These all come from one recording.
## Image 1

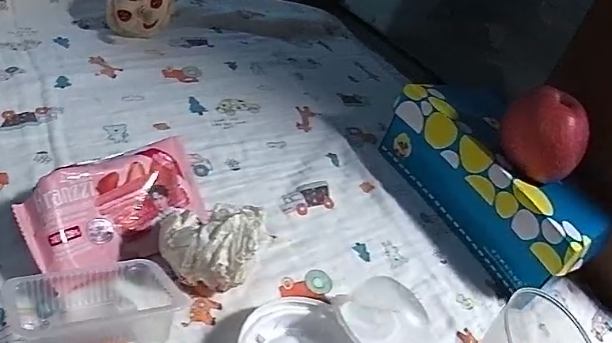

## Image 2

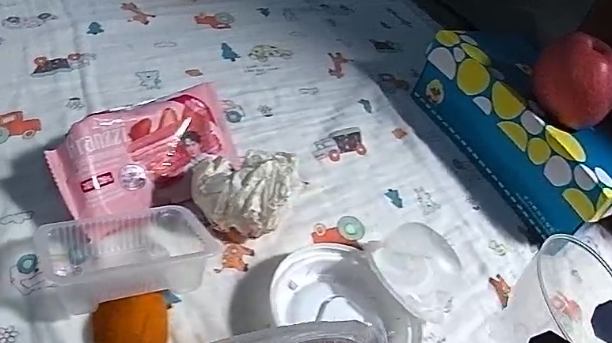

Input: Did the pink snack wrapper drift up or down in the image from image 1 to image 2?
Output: up
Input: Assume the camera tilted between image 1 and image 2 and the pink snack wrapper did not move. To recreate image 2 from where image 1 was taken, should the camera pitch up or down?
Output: down
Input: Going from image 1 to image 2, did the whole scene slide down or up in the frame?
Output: up
